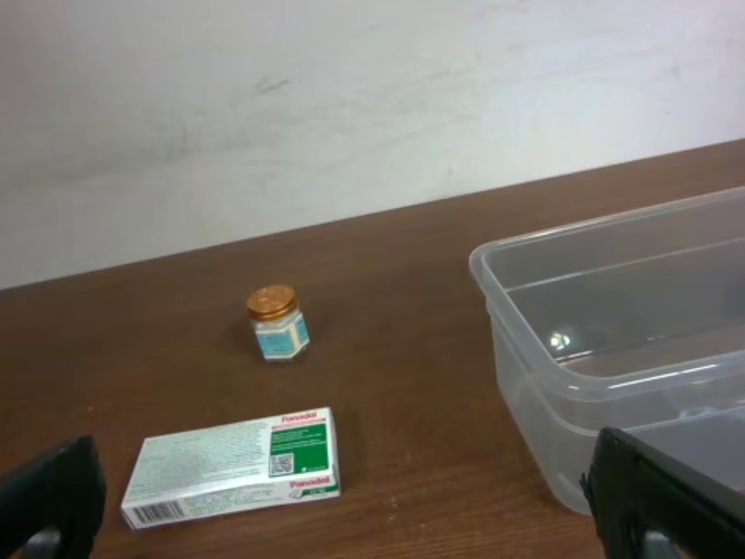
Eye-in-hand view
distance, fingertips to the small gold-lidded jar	11.7 inches.
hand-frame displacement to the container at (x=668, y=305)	8.0 inches to the right / 3.3 inches down / 8.4 inches forward.
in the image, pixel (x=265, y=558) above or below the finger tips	Below.
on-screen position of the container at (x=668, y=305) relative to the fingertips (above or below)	Above.
